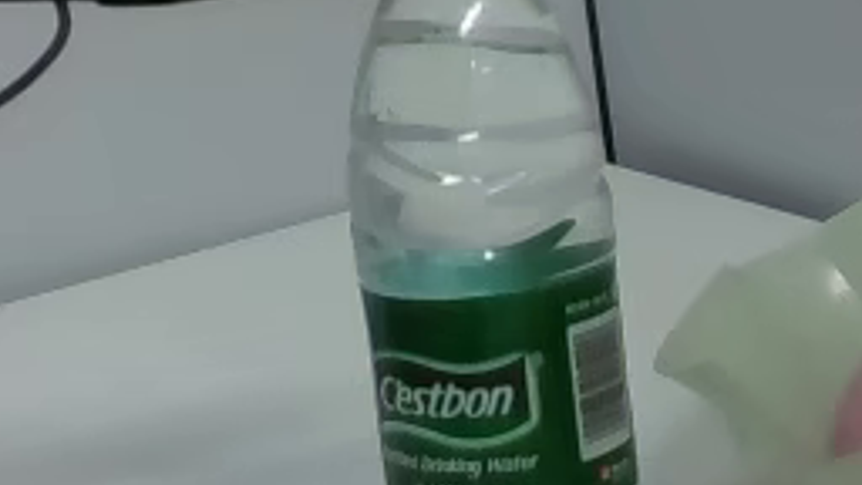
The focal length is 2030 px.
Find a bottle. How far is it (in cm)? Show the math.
Position in the image: (483, 207)
Edge pixels: (358, 270), (615, 238)
Size in the image = √((615 - 358)² + (270 - 238)²) = 259 px
Physical size ≈ 5.9 cm
Distance from the camera = focal length · physical size / size in the image = 2030 · 5.9 / 259 = 46.2 cm
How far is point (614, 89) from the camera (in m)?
0.942
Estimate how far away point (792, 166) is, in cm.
81.9
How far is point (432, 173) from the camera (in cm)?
45.1
